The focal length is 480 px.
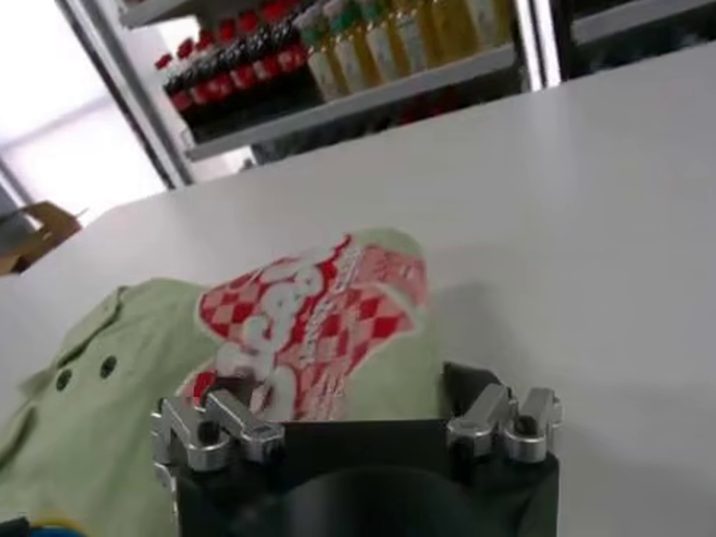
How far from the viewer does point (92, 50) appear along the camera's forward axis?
1.153 m

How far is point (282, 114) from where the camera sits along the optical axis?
119.8cm

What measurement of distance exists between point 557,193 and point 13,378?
0.466 m

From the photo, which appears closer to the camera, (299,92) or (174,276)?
(174,276)

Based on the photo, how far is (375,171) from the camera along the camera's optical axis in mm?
477

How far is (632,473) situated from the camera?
6.65 inches

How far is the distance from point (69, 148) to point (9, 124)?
1.196 ft

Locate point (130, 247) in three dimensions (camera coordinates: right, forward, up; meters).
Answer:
(-0.279, 0.579, 0.026)

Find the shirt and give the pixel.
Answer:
(101, 422)

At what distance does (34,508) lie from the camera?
23.9 centimetres

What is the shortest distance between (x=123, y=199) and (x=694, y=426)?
279.0cm

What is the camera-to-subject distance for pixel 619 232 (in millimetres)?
272

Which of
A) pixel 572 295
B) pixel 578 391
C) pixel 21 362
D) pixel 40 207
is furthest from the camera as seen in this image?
pixel 40 207

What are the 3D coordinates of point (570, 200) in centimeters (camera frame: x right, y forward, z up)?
(13.5, 31.4, 4.3)

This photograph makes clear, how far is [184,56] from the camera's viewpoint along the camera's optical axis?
123.2 centimetres

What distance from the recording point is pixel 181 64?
1220 millimetres

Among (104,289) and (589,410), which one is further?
(104,289)

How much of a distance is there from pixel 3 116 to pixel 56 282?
2.497m
